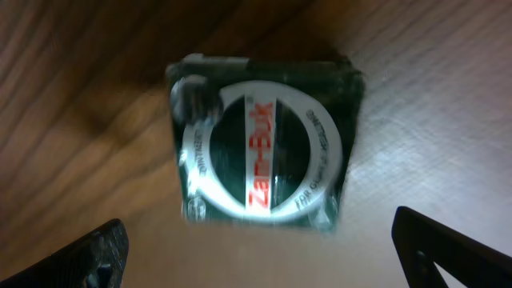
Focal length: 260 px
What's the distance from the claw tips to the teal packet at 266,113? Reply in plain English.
The gap between the jaw tips and the teal packet at 266,113 is about 4.6 centimeters.
